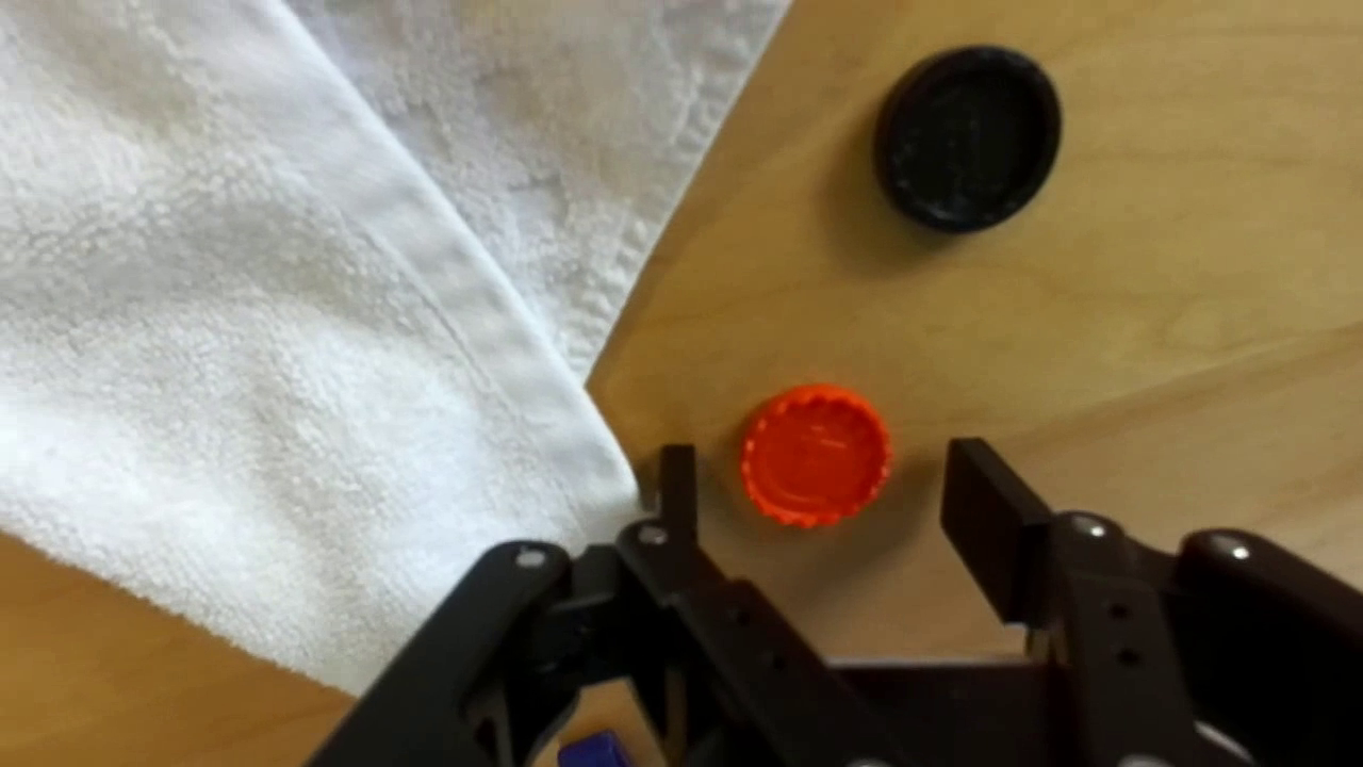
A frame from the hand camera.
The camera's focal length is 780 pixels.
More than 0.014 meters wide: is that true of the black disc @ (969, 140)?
Yes.

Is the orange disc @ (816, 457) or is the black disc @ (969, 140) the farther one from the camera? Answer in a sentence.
Comparing the orange disc @ (816, 457) with the black disc @ (969, 140), the object at greater depth is the orange disc.

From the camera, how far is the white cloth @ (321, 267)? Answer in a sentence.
The image puts the white cloth @ (321, 267) at a depth of 0.128 meters.

